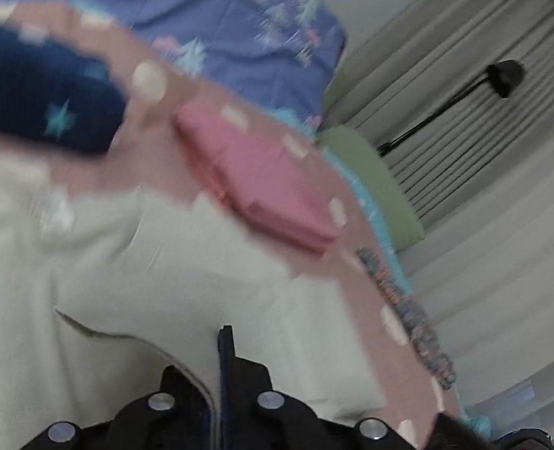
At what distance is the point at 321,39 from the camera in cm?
107.8

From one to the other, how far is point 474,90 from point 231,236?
1.296 metres

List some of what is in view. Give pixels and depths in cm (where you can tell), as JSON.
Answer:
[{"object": "black lamp", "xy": [504, 76]}, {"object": "pink dotted bedspread", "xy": [167, 93], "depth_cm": 48.3}, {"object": "folded pink garment", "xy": [259, 188], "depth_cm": 36.0}]

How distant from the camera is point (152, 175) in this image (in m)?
0.291

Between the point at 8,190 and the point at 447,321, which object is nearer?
the point at 8,190

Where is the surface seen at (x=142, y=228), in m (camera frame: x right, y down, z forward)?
(-0.100, 0.002, 0.231)

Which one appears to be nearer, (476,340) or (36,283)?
(36,283)

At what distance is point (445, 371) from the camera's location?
52.3cm

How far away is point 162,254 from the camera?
0.762 ft

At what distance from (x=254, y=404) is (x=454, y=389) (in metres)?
0.724

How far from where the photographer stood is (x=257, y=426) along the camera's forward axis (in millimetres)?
67

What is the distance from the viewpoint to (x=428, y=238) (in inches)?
46.02

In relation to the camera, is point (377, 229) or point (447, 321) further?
point (447, 321)

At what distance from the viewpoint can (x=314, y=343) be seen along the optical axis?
0.288 m

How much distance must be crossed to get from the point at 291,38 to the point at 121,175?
963 mm

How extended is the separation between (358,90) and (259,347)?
1.464 metres

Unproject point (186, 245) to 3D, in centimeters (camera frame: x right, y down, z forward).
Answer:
(-7.2, 1.6, 25.7)

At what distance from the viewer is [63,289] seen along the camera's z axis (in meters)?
0.157
